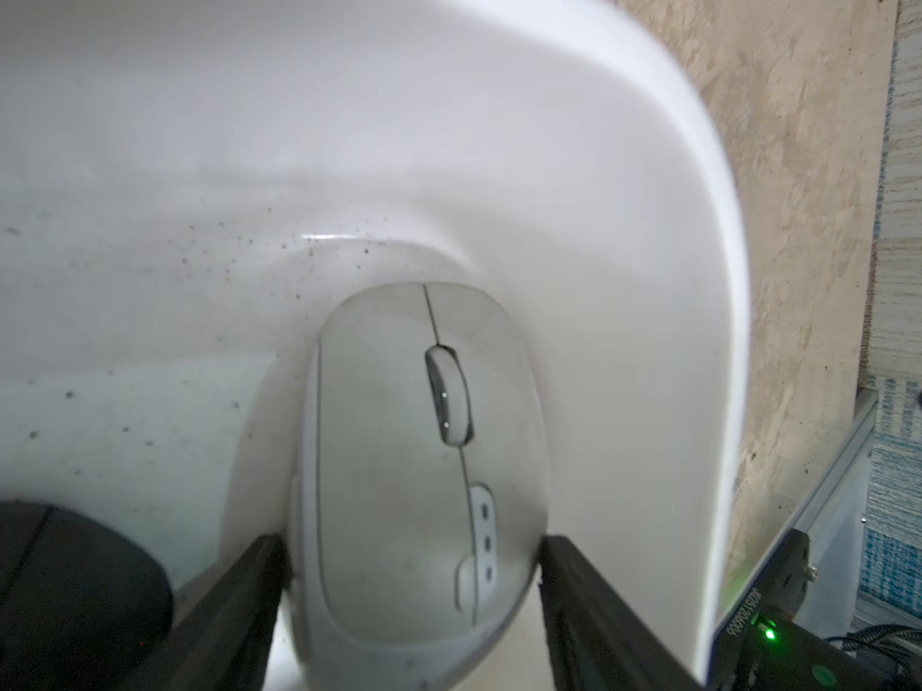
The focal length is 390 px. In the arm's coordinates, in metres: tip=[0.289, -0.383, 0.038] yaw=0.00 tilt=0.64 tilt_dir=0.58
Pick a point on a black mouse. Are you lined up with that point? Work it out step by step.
Black mouse: at (24, 598)
Going straight down, the gripper lands at: (416, 554)
Error right in the picture: about -0.073 m
Error up in the picture: about 0.010 m, after correcting for the viewing angle (in raw pixels, the point is below the landing spot)
Picture right, in the arm's axes = (cos(yaw), sin(yaw)) = (cos(0.00), sin(0.00)) = (1.000, 0.000)
Picture up, in the arm's axes = (-sin(yaw), cos(yaw)) = (0.000, 1.000)
Move = error right * picture right + error up * picture up = -0.073 * (1.000, 0.000) + 0.010 * (0.000, 1.000) = (-0.073, 0.010) m
New position = tip + move = (0.289, -0.383) + (-0.073, 0.010) = (0.216, -0.373) m
Distance to move = sqrt((-0.073)^2 + 0.010^2) = 0.074 m
Lined up (within 0.02 m)? 0.074 >= 0.02, so no
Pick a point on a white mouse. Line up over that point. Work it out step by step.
White mouse: at (400, 440)
Going straight down, the gripper lands at: (416, 554)
Error right in the picture: about -0.008 m
Error up in the picture: about 0.032 m
Picture right, in the arm's axes = (cos(yaw), sin(yaw)) = (cos(0.00), sin(0.00)) = (1.000, 0.000)
Picture up, in the arm's axes = (-sin(yaw), cos(yaw)) = (0.000, 1.000)
Move = error right * picture right + error up * picture up = -0.008 * (1.000, 0.000) + 0.032 * (0.000, 1.000) = (-0.008, 0.032) m
New position = tip + move = (0.289, -0.383) + (-0.008, 0.032) = (0.281, -0.351) m
Distance to move = sqrt((-0.008)^2 + 0.032^2) = 0.033 m
Lined up before the move (within 0.02 m)? 0.033 >= 0.02, so no
